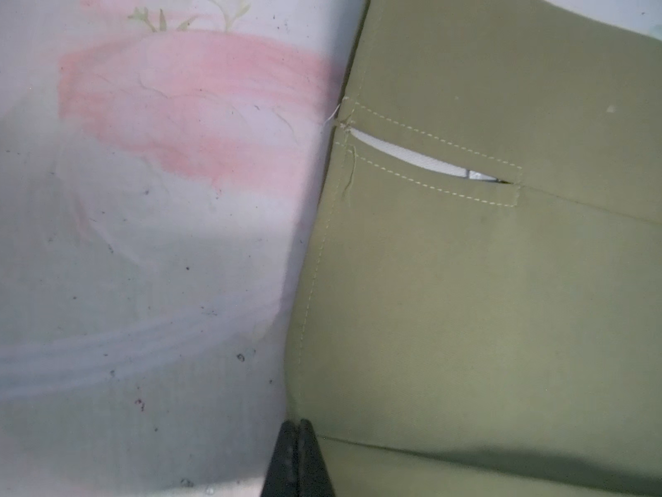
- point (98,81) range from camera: 0.118 meters
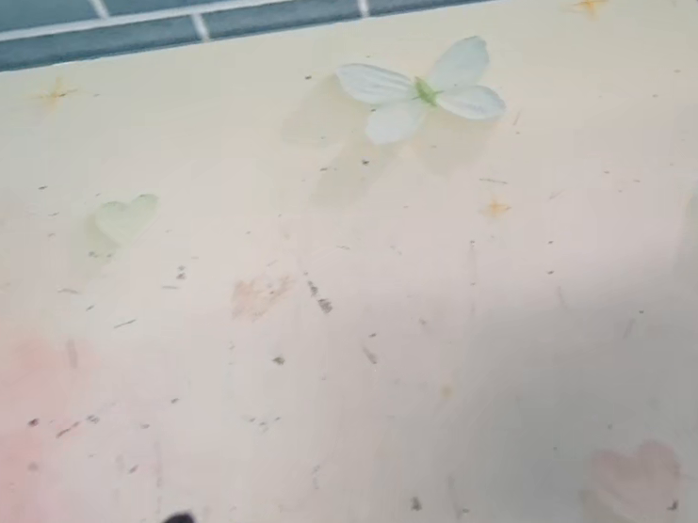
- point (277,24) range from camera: 0.507 meters
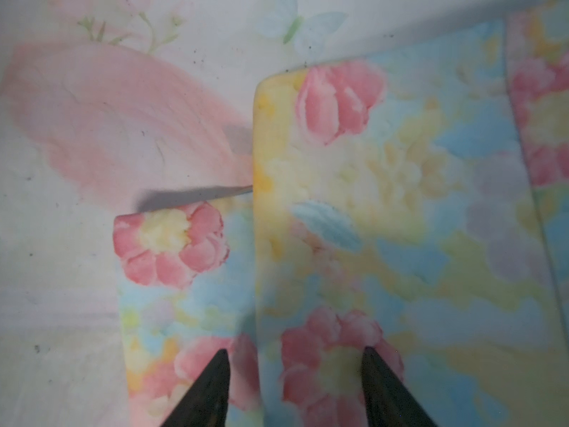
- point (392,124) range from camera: 0.099 meters
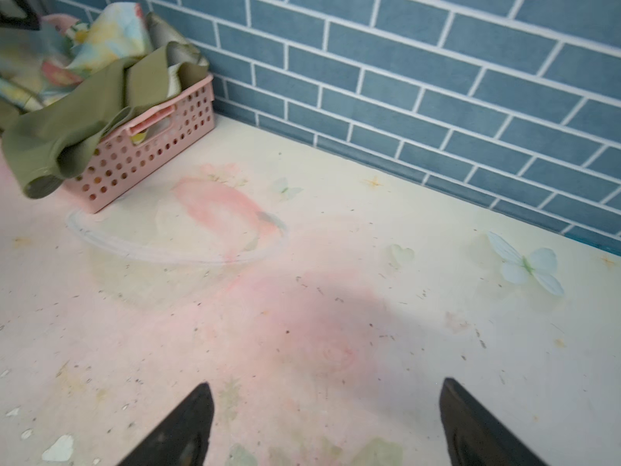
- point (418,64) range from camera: 0.364 meters
